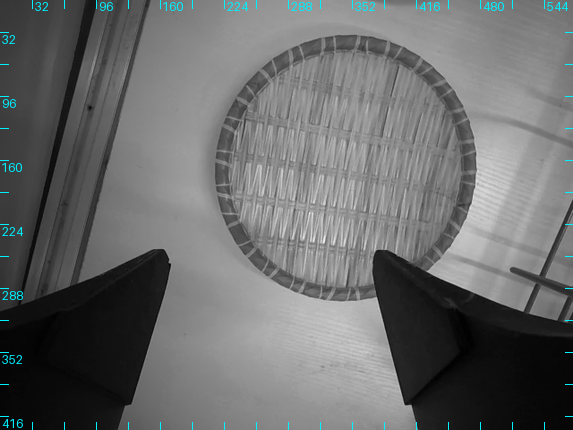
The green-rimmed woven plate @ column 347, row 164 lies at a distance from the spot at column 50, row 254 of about twenty-six centimetres.
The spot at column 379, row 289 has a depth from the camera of fourteen centimetres.
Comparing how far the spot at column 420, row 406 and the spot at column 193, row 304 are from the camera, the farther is the spot at column 193, row 304.
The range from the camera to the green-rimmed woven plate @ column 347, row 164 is twenty-five centimetres.
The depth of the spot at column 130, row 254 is twenty-six centimetres.
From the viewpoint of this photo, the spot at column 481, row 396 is seven centimetres away.
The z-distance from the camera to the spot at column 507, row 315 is eight centimetres.
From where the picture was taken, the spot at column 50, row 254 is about thirty centimetres away.
